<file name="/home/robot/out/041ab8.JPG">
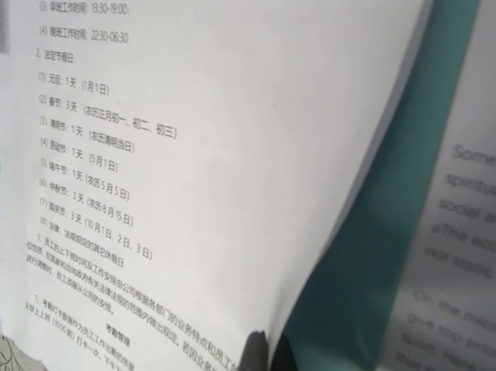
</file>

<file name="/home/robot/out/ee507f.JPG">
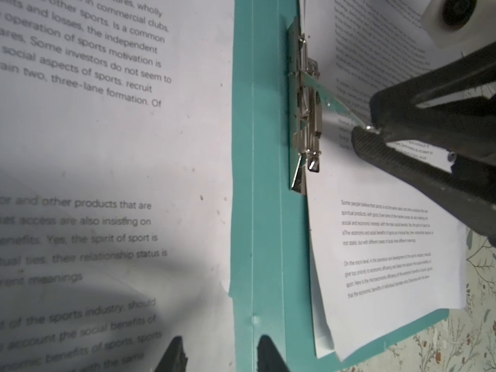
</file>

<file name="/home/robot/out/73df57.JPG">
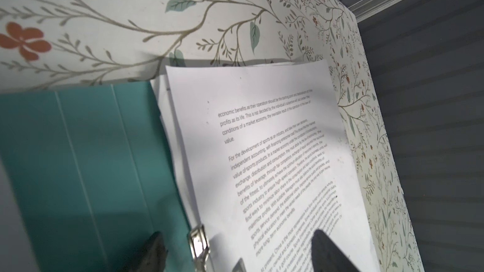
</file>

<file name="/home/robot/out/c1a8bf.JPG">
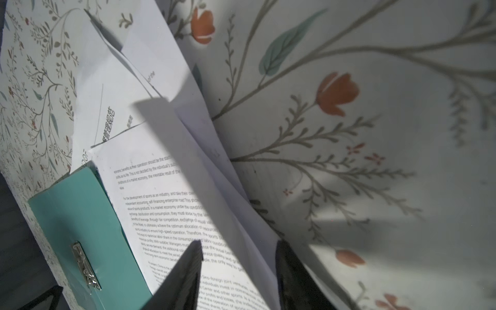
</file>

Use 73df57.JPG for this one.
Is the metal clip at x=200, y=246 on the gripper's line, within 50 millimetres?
yep
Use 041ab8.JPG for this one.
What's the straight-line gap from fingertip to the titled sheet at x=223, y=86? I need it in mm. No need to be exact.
76 millimetres
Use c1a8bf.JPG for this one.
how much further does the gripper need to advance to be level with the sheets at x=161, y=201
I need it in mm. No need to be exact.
54 millimetres
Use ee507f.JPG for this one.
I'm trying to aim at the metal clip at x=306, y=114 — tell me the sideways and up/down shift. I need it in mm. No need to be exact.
54 millimetres right, then 69 millimetres up
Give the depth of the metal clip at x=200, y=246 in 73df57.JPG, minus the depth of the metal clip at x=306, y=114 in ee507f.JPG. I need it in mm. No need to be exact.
-37 millimetres
